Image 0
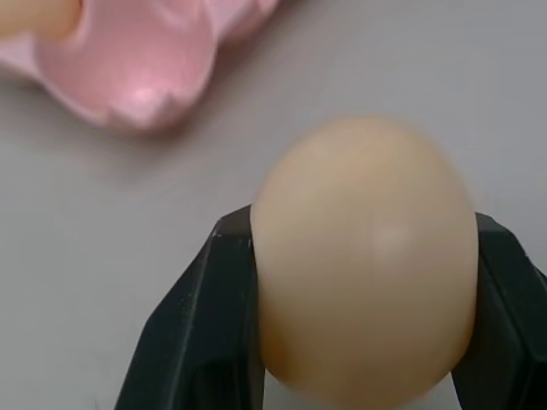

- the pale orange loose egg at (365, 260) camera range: 67 millimetres.
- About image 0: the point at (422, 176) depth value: 72 millimetres.
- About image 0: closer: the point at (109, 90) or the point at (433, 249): The point at (433, 249).
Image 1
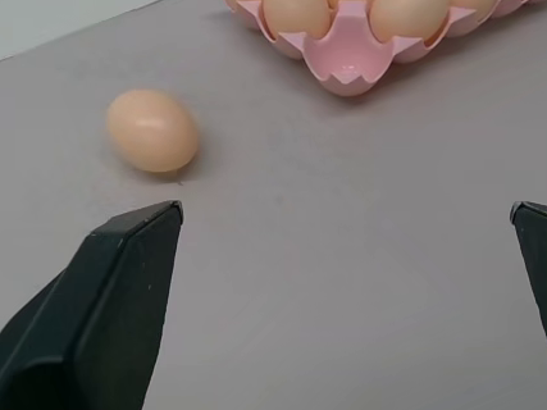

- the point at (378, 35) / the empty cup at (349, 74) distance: 29 millimetres.
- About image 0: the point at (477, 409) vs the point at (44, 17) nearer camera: The point at (477, 409).
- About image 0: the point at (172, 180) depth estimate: 150 millimetres.
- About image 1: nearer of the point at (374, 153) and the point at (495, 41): The point at (374, 153).
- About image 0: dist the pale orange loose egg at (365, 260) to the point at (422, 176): 16 millimetres.
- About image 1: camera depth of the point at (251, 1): 303 millimetres.
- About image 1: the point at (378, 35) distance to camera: 287 millimetres.
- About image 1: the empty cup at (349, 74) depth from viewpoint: 288 millimetres.
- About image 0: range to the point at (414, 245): 68 millimetres.
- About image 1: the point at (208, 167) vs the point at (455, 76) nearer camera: The point at (208, 167).
